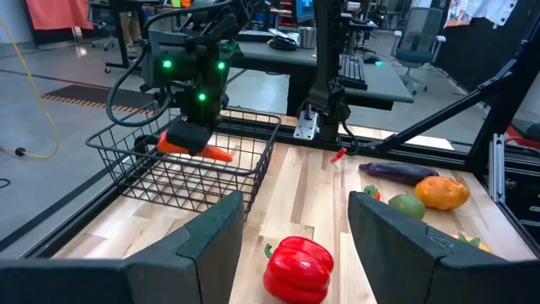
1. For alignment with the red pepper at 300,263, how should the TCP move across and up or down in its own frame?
23 mm to the right and 177 mm down
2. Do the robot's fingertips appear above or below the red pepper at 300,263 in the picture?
above
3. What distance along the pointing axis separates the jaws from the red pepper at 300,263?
165 mm
